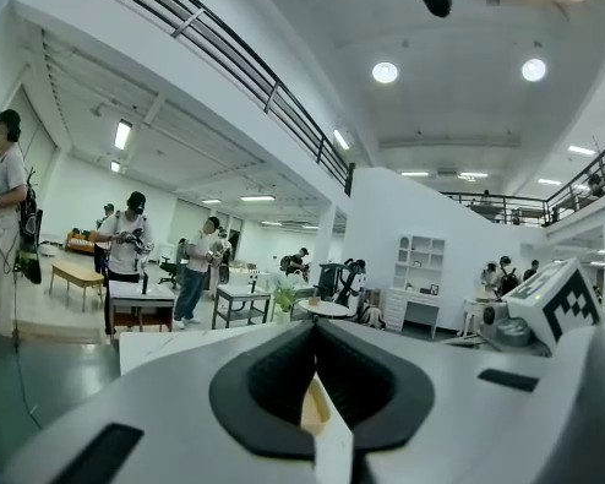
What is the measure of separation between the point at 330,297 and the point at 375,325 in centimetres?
110.4

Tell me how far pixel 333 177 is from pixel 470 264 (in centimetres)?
360.0

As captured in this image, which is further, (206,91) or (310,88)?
(310,88)

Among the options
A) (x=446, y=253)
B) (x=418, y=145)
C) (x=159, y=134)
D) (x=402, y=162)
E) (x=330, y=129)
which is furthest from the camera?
(x=402, y=162)

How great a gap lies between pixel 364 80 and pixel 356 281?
16.409 ft

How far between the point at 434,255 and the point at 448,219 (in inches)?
33.87

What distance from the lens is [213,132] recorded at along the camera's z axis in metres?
2.321

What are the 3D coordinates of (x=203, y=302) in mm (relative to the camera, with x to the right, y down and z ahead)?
(-2006, 1234, 3463)

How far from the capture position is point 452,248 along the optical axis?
3.159 meters

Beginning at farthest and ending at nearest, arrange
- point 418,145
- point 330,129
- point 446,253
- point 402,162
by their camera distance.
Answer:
point 402,162, point 418,145, point 330,129, point 446,253

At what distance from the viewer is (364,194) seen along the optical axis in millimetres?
4446

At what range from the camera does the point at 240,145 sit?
2.603 meters

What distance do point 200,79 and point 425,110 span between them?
5.863 meters

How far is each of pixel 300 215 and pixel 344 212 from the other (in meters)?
1.471

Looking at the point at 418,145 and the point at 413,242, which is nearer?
the point at 413,242

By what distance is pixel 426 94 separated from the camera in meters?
3.485

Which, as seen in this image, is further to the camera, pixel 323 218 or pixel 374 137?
pixel 374 137

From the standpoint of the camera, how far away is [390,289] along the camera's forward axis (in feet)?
10.748

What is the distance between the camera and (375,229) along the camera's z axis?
4.087 meters

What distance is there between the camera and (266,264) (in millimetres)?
5950

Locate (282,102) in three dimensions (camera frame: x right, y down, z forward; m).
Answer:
(-0.349, -2.254, 2.526)

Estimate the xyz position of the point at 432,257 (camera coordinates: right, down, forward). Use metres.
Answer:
(2.693, 0.358, 3.317)

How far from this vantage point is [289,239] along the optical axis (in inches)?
236.99
